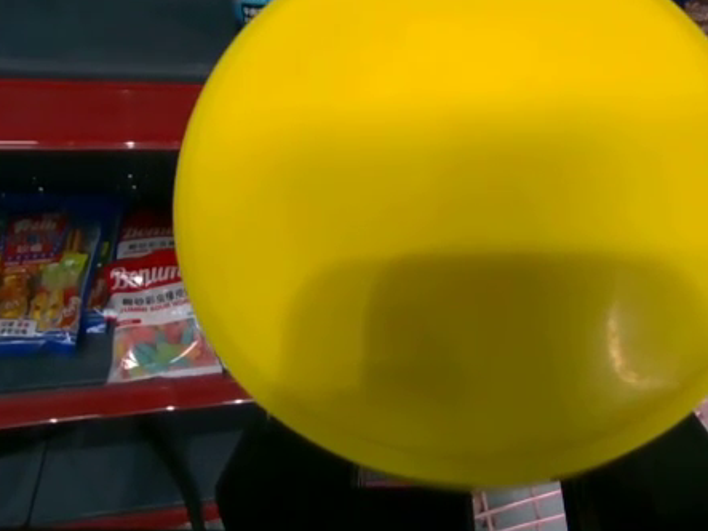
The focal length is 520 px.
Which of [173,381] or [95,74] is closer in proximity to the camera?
[95,74]

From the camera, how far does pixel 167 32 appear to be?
0.366 metres

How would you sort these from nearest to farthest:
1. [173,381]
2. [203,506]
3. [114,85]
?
1. [114,85]
2. [173,381]
3. [203,506]

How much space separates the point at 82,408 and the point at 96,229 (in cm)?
24.3

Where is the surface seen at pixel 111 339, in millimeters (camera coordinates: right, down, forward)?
(-298, 92, 689)

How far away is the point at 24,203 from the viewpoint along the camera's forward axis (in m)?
0.766

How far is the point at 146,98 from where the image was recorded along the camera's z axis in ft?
1.073

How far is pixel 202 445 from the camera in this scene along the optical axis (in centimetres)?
100.5

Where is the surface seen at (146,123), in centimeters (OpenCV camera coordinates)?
(-12.5, -8.6, 33.3)

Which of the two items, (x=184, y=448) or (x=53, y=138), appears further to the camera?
(x=184, y=448)

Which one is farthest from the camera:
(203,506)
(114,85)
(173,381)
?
(203,506)

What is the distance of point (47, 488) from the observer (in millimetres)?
961

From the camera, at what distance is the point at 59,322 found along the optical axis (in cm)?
67.9

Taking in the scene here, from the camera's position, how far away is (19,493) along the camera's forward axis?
0.957 m

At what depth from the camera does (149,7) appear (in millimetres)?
387

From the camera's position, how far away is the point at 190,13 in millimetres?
385

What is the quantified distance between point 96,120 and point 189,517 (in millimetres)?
814

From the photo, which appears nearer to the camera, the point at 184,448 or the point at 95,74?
the point at 95,74

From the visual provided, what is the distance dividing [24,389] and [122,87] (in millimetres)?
480

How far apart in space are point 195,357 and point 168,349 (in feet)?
0.113

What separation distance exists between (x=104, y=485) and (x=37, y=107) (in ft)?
2.742

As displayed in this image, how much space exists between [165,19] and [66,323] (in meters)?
0.443

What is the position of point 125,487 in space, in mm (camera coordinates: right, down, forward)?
(-393, 386, 966)
